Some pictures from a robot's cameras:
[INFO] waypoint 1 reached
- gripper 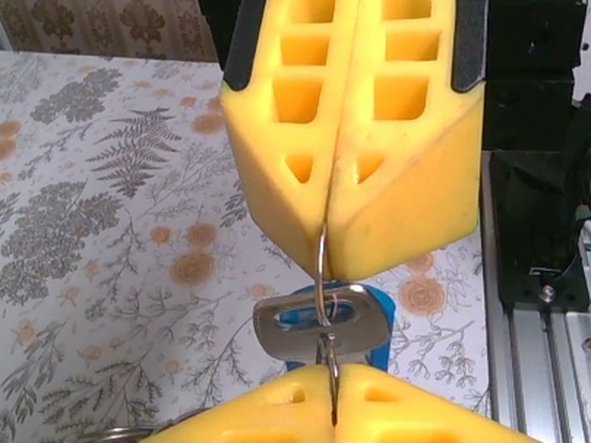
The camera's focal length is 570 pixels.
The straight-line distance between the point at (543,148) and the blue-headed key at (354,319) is 91 millimeters.
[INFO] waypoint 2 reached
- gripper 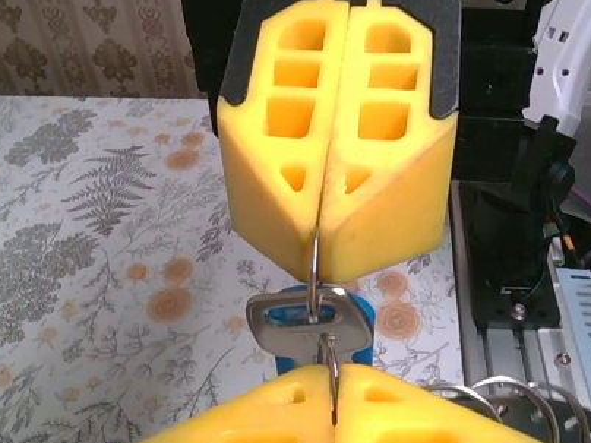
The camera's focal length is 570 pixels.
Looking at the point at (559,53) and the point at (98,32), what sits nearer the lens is the point at (559,53).
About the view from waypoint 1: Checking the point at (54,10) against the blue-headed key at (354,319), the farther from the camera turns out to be the point at (54,10).
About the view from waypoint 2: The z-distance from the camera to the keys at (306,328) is 116 millimeters.
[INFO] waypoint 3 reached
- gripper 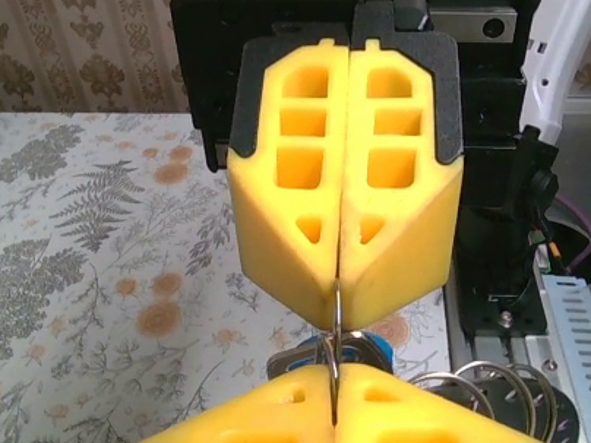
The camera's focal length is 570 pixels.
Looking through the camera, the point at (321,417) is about 75 millimeters away.
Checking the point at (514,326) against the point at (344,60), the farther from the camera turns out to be the point at (514,326).
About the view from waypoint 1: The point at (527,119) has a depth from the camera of 155 millimeters.
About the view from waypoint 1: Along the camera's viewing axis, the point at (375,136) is 98 millimeters out.
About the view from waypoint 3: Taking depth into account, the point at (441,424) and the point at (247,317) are 454 millimeters apart.
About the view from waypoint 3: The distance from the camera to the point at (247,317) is 518 millimeters.
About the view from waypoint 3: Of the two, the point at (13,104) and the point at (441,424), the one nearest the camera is the point at (441,424).
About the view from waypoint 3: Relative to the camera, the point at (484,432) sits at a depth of 70 millimeters.
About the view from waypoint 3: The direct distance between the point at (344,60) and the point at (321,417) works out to 85 millimeters.
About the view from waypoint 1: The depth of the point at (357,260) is 98 millimeters.
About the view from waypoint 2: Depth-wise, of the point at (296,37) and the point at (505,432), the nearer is the point at (505,432).
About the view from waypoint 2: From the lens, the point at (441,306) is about 498 millimeters away.
